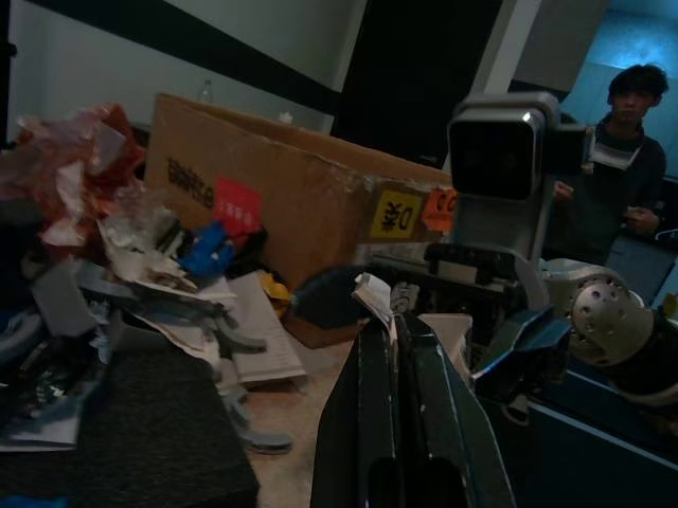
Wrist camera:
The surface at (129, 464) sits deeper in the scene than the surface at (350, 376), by 11.4 cm.
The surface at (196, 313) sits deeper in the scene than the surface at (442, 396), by 26.8 cm.
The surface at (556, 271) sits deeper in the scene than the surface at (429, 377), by 19.8 cm.
